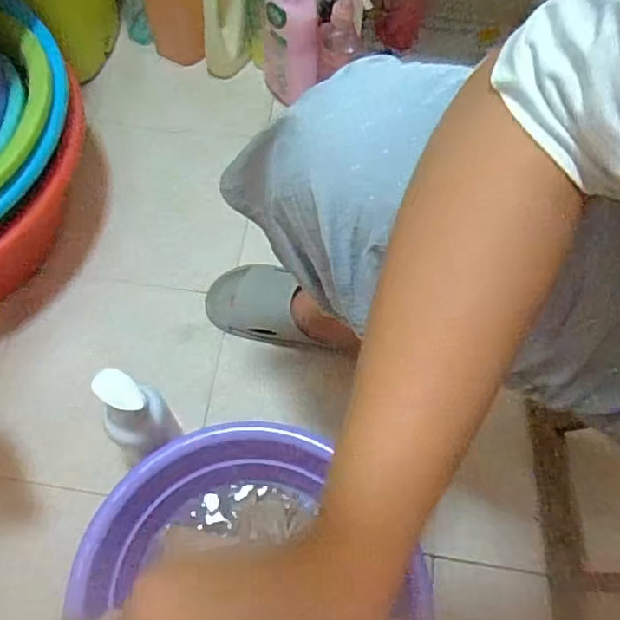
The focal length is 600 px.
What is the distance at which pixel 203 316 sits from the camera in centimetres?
82.5

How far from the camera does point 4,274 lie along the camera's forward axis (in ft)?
2.620

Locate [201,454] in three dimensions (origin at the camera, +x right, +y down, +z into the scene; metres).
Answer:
(-0.119, 0.158, 0.649)

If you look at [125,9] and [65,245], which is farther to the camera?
[125,9]

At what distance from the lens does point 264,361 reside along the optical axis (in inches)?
31.72

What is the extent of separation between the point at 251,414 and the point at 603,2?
62.9 cm

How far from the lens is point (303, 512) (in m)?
0.707

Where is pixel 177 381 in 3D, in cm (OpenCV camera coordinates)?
(-17.9, 9.5, 79.6)

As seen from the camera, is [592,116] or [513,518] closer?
[592,116]

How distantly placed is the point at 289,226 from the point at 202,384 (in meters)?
0.442

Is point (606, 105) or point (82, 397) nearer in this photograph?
point (606, 105)

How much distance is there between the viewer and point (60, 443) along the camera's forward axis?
29.90 inches

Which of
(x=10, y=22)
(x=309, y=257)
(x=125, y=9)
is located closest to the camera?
(x=309, y=257)

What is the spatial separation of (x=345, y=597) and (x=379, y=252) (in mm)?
189

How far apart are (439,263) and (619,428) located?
22.6 cm

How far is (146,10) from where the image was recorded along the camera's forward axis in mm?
995

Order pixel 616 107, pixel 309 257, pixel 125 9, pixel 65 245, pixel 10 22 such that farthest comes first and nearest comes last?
pixel 125 9 > pixel 65 245 > pixel 10 22 > pixel 309 257 > pixel 616 107

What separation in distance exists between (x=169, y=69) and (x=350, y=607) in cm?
97.8

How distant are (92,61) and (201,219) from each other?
0.408 meters

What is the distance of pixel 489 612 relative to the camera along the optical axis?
711 millimetres

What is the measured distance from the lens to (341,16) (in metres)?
0.835

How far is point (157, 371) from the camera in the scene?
0.797m

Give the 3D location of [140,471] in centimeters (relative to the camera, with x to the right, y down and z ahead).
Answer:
(-18.0, 17.1, 62.6)
